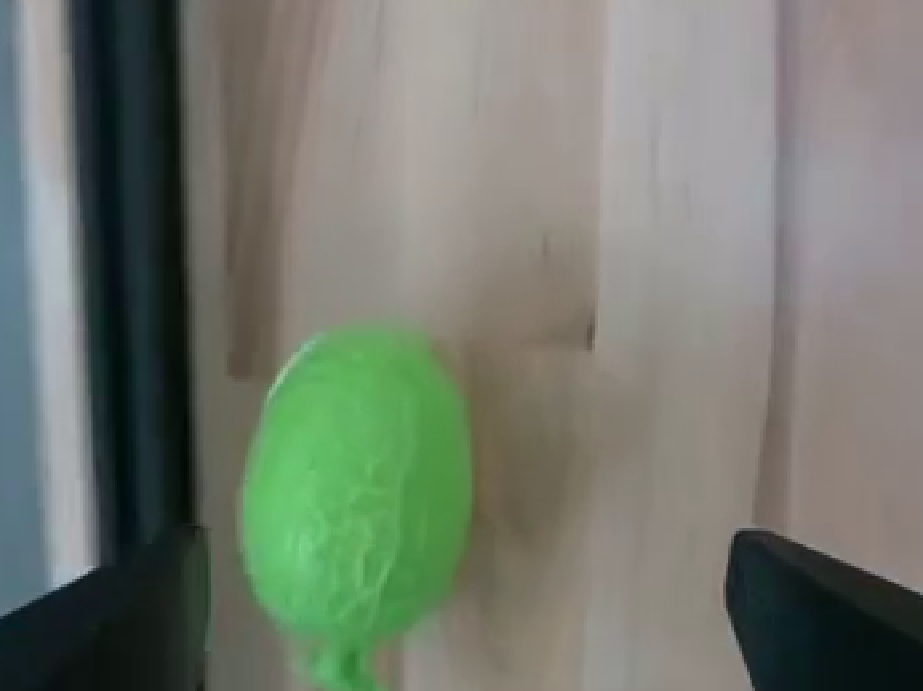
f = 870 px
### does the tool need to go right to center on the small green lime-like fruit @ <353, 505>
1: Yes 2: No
2

